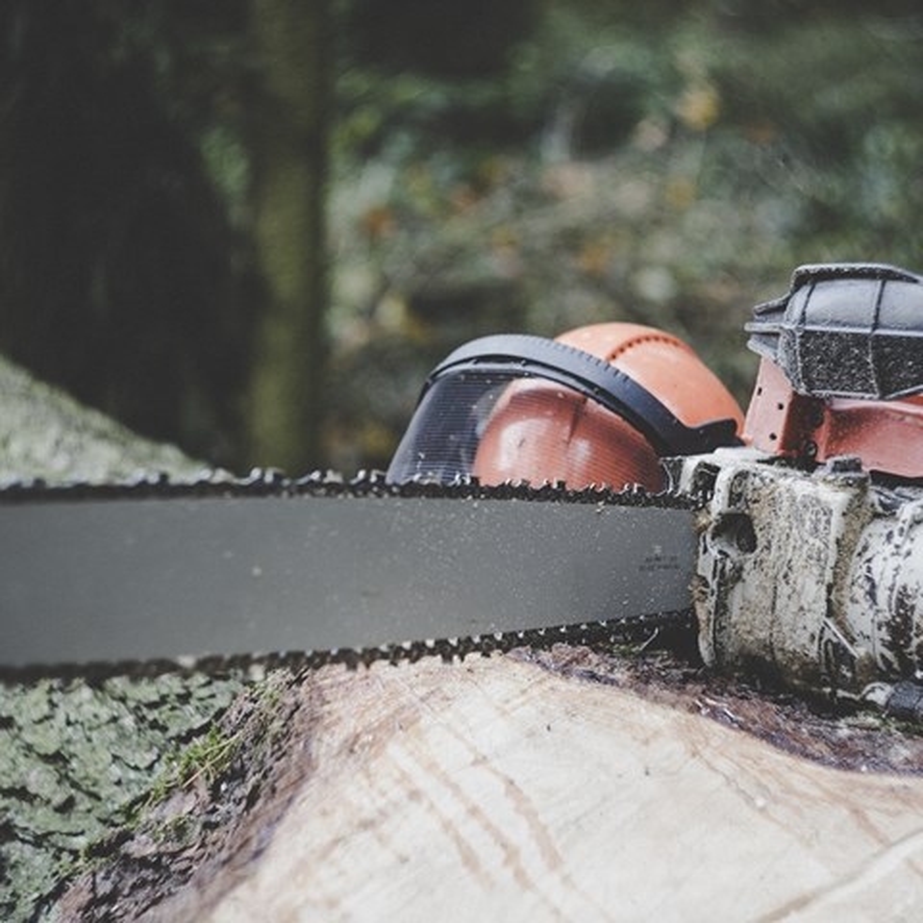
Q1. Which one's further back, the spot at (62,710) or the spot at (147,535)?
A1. The spot at (62,710) is further away.

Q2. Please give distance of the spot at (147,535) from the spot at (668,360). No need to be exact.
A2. I get 2ft.

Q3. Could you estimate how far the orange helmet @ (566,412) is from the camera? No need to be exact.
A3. Depth: 4ft.

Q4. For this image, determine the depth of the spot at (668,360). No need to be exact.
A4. The depth is 5ft.

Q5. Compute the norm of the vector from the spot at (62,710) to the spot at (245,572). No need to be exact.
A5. They're about 1ft apart.

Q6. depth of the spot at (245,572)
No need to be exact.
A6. Roughly 4ft from the viewpoint.

